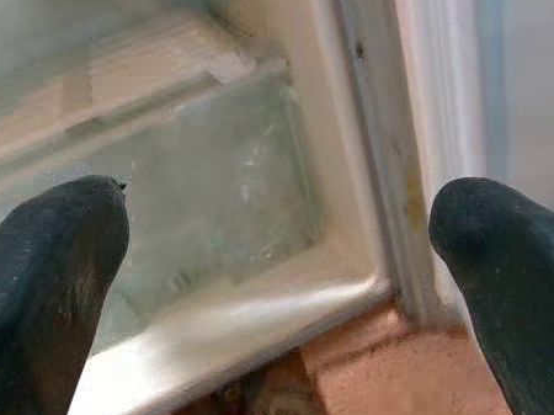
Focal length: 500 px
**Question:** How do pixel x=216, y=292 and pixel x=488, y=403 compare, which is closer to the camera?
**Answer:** pixel x=488, y=403

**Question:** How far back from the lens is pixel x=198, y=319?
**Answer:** approximately 0.533 m

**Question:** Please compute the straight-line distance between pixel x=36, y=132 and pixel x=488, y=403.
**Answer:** approximately 0.447 m

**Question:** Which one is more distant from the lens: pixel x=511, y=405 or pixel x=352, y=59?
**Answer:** pixel x=352, y=59

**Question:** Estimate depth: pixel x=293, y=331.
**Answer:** approximately 0.498 m

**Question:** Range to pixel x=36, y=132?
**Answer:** approximately 0.405 m

